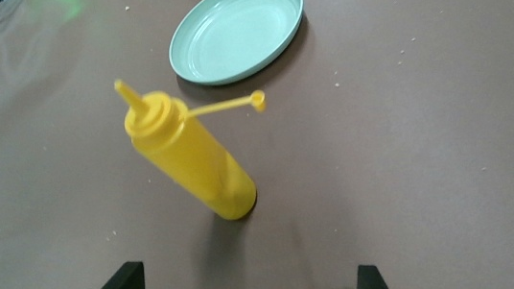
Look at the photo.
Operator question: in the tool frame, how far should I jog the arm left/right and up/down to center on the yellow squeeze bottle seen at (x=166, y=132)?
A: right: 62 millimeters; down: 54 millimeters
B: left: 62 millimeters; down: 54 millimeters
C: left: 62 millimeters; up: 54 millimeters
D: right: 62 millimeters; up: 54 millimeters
C
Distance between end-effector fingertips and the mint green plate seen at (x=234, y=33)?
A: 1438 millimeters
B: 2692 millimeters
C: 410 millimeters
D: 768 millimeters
C
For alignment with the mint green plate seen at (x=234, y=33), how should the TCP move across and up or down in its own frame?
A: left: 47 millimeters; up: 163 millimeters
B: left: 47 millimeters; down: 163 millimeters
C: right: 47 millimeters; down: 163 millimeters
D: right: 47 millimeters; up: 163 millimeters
A
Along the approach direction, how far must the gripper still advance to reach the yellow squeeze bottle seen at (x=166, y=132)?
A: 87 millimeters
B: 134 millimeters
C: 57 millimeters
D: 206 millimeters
A
